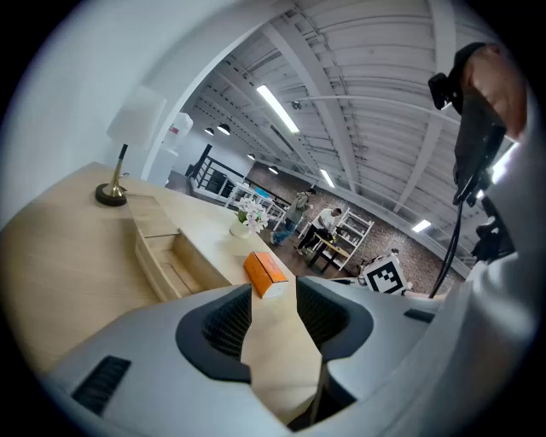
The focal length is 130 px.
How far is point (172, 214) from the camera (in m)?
0.46
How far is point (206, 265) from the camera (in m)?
0.27
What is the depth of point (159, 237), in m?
0.25
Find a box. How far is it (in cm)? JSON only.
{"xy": [270, 282], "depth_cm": 36.2}
